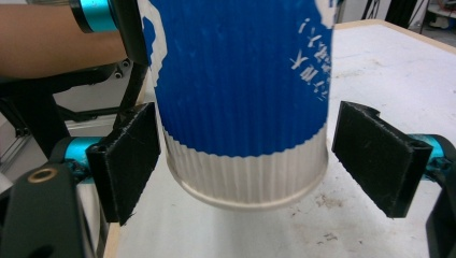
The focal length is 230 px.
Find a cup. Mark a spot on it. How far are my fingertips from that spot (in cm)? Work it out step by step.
Where the fingertips would meet: pixel (246, 142), depth ≈ 11.2 cm
Cup: pixel (240, 51), depth ≈ 6.7 cm
Forward = object depth - fingertip depth = 6.7 - 11.2 = -4.5 cm
Right of the fingertips ≈ -0.5 cm
Down from the fingertips ≈ -2.9 cm
Distance = √(forward² + right² + down²) = √((-4.5)² + (-0.5)² + (-2.9)²) = 5.4 cm
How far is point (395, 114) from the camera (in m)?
0.276
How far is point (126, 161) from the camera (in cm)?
7.8
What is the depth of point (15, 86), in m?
0.332
